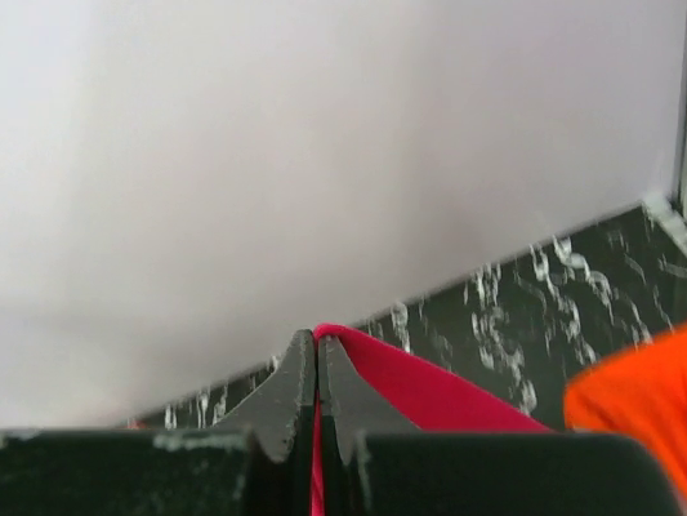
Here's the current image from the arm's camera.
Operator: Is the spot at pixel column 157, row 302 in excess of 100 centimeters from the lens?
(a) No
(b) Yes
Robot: (a) No
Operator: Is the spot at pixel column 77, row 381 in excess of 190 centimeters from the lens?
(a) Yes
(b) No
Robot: (b) No
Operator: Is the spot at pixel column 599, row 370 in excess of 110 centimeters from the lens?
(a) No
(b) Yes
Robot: (a) No
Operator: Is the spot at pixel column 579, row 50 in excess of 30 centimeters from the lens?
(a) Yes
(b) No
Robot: (a) Yes
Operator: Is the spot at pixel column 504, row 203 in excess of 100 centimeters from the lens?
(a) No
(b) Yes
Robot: (a) No
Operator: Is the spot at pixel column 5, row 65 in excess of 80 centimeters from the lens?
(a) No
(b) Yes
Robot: (a) No
